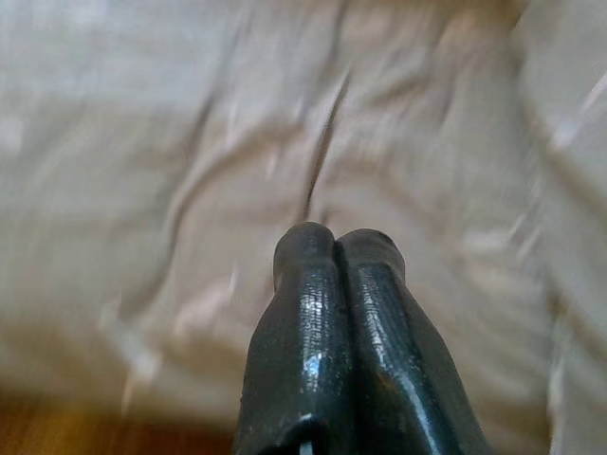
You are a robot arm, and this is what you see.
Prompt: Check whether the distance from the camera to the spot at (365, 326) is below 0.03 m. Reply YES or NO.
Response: NO

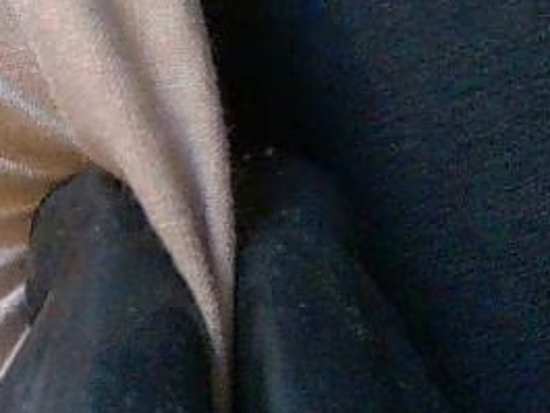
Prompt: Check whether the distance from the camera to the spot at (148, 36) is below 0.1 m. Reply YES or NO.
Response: YES

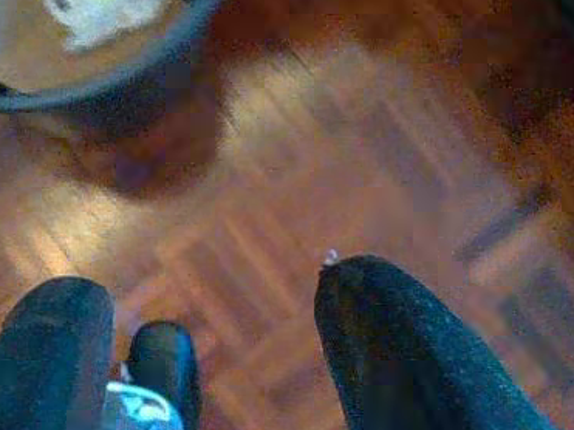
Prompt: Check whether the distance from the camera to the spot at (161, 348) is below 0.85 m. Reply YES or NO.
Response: YES

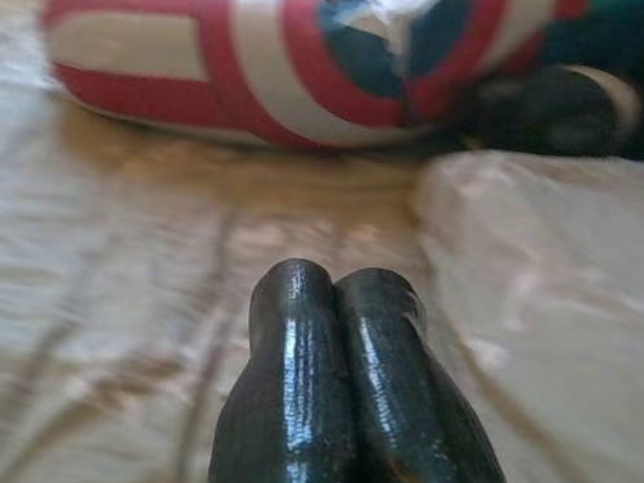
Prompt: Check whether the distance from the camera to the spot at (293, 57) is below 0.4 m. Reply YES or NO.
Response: NO

